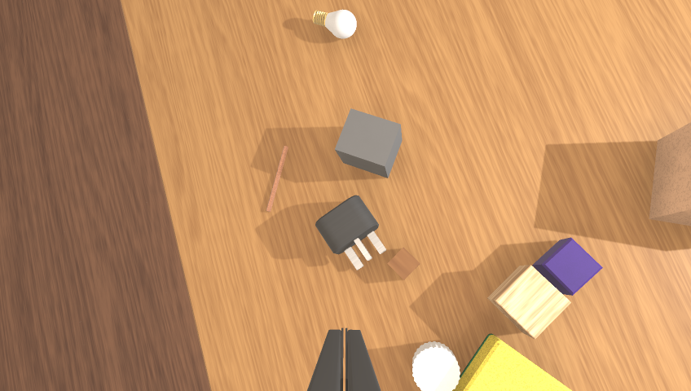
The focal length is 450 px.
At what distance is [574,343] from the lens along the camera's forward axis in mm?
328

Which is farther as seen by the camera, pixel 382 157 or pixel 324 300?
pixel 324 300

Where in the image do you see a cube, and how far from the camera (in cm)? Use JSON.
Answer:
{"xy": [529, 300], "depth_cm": 30.5}

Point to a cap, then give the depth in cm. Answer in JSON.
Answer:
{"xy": [435, 367], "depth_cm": 31.4}

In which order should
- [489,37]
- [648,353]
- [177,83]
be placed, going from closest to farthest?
[648,353] < [489,37] < [177,83]

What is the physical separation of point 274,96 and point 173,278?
0.817 metres

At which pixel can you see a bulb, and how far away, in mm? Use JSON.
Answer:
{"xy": [336, 22], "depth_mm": 376}

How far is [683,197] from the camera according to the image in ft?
0.966

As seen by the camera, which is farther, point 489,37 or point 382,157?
point 489,37

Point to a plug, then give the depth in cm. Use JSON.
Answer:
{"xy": [349, 230], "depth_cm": 33.3}

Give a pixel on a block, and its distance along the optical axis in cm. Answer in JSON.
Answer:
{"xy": [403, 263], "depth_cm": 33.9}

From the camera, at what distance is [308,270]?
1.202 ft

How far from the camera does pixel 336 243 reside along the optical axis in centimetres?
33.4

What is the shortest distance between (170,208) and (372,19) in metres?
0.244

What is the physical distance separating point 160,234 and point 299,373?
85.9cm

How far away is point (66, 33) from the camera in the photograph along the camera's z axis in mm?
1247

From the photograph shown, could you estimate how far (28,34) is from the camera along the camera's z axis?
1.265 meters

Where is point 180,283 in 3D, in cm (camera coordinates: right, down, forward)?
(-39.5, 21.2, 107.3)

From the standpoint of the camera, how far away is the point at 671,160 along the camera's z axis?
0.318 meters

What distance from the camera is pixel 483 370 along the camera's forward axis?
0.977 feet

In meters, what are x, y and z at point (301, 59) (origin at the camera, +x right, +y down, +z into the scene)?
(-0.039, -0.121, 0.400)
